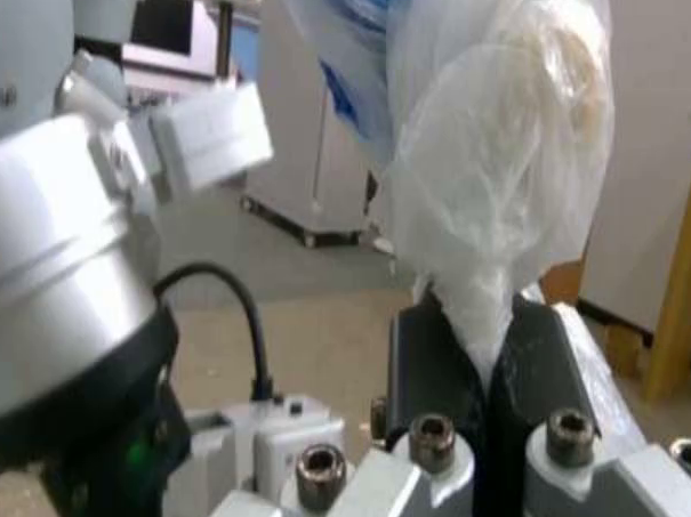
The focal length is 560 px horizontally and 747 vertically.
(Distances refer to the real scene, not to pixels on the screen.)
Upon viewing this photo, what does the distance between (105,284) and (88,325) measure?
0.039ft

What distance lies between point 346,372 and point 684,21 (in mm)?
1525

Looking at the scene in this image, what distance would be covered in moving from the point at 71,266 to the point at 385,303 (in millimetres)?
1793

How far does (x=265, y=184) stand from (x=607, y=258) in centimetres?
151.9

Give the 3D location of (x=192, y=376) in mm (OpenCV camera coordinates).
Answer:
(-346, 204, 1323)

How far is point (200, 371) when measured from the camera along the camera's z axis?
52.64 inches

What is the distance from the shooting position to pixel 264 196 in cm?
265.9

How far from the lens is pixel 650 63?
6.390ft

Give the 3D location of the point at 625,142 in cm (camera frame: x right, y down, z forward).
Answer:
(107.6, -34.0, 202.9)

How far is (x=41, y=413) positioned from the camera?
18.9 centimetres

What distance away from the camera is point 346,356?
1532 mm

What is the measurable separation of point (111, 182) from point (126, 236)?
0.59 inches

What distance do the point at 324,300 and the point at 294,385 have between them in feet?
1.903

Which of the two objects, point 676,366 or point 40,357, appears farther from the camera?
point 676,366

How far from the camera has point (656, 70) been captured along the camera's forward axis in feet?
6.340

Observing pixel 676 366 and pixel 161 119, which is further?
pixel 676 366

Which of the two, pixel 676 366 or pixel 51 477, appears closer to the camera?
pixel 51 477

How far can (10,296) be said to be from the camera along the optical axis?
18.4 cm

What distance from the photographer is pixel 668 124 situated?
1.898 m

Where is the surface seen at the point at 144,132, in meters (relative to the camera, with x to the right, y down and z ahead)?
(-0.073, -0.035, 0.218)

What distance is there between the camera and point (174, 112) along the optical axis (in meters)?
0.220
